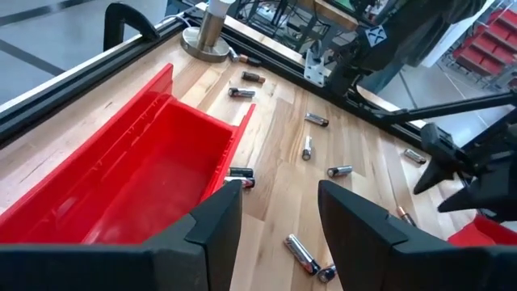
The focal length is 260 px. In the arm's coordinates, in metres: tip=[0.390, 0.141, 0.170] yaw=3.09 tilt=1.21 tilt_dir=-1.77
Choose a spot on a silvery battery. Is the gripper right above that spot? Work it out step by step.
Silvery battery: pixel (292, 242)
Going straight down, the gripper lands: below the picture
Offset right in the picture ≈ 0.097 m
Offset up in the picture ≈ 0.083 m
Picture right, in the arm's axes = (cos(yaw), sin(yaw)) = (cos(3.09), sin(3.09)) = (-0.999, 0.052)
Picture up, in the arm's axes = (-sin(yaw), cos(yaw)) = (-0.052, -0.999)
Move = offset right × picture right + offset up × picture up = 0.097 × (-0.999, 0.052) + 0.083 × (-0.052, -0.999) = (-0.101, -0.078) m
New position = tip + move = (0.390, 0.141) + (-0.101, -0.078) = (0.289, 0.063) m
Length of the move = √((-0.101)² + (-0.078)²) = 0.128 m
Lined up (within 0.02 m)? 0.128 ≥ 0.02, so no
